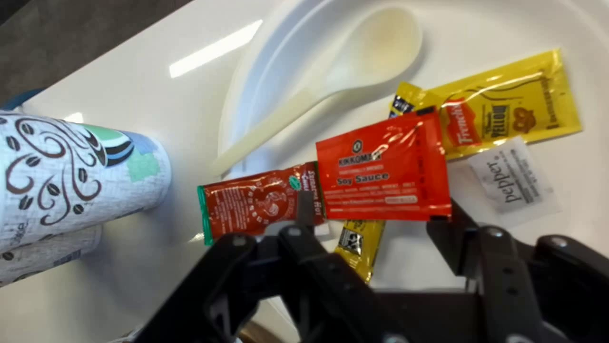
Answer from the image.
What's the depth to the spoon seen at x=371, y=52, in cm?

~18.7 cm

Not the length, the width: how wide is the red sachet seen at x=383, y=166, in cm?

~4.7 cm

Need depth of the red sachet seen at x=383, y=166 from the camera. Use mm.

~168 mm

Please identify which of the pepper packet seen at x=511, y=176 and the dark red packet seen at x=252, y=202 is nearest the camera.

the pepper packet

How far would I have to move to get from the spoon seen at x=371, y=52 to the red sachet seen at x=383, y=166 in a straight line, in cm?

~6.4 cm

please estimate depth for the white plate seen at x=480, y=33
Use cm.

~16.7 cm

